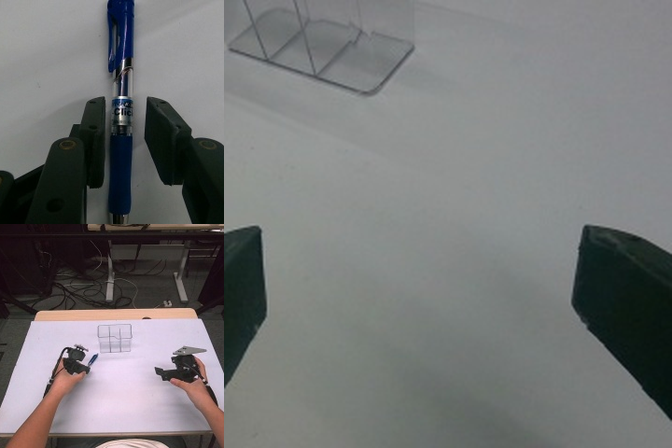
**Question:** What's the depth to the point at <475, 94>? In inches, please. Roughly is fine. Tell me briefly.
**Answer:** Its depth is about 10 in.

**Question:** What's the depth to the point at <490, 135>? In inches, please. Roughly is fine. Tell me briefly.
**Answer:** Its depth is about 9 in.

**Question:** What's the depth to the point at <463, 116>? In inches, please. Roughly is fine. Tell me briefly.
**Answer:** Its depth is about 9 in.

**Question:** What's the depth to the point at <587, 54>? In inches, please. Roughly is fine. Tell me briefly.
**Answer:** Its depth is about 11 in.

